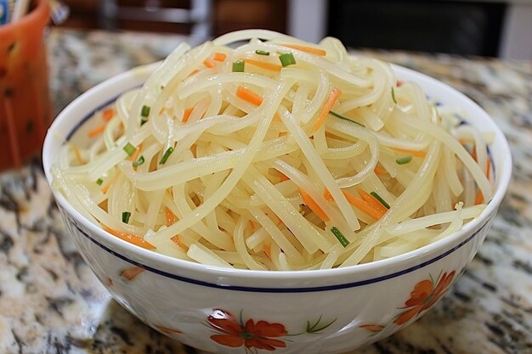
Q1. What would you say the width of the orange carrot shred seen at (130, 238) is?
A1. 0.3 centimetres

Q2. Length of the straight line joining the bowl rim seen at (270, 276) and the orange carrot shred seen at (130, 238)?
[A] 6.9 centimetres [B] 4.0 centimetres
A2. A

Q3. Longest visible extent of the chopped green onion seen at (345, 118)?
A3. 1.5 centimetres

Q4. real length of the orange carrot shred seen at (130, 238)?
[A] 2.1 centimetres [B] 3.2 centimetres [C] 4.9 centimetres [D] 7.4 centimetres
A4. A

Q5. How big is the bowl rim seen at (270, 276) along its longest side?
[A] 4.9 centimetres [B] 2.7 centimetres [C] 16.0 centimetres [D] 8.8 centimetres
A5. C

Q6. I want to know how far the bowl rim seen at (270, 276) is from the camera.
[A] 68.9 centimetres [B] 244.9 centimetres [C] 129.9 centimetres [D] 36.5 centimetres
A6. D

